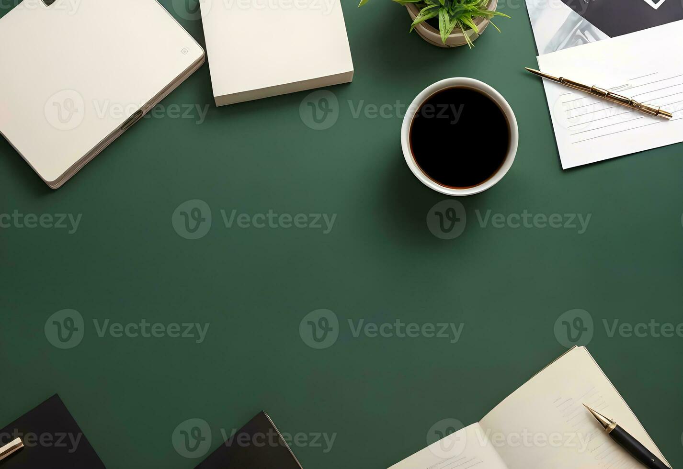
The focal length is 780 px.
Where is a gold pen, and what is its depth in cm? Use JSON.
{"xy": [607, 95], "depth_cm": 65.2}
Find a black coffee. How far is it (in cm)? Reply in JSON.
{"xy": [460, 137], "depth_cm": 61.3}
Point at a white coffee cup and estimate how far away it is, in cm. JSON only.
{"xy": [488, 94], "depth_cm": 60.7}
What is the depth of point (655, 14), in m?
0.660
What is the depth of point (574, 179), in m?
0.662
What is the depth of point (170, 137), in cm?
66.5
